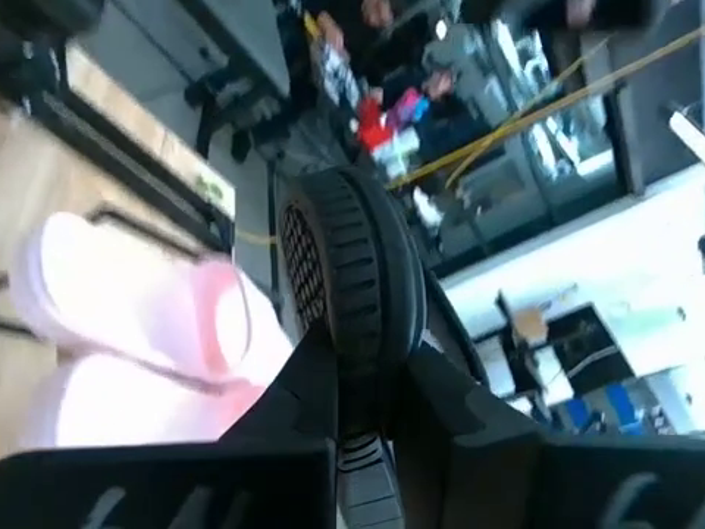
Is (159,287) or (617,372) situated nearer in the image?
(159,287)

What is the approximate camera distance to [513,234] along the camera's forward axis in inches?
194.01

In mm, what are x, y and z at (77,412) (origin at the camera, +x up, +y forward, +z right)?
(-74, 229, -138)

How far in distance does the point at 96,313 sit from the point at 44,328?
0.097ft

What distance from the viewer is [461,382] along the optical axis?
0.253 feet

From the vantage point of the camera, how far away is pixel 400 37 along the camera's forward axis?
12.048ft

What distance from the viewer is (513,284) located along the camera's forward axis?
4.990 m

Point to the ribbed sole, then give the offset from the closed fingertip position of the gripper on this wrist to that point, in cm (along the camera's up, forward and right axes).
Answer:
[342,294], offset (1.3, -1.8, -0.6)

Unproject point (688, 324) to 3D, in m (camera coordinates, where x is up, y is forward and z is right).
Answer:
(-0.542, 4.481, 3.036)

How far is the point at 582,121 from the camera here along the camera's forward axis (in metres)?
4.236

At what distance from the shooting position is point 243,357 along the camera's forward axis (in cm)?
34.7

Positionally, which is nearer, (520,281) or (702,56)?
(702,56)

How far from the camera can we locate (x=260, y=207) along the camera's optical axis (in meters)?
2.961

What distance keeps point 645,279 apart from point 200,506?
5.349m

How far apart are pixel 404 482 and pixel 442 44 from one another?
164.95 inches

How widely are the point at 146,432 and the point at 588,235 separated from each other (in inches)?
200.26

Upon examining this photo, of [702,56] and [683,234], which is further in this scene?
[683,234]

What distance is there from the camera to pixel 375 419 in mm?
95
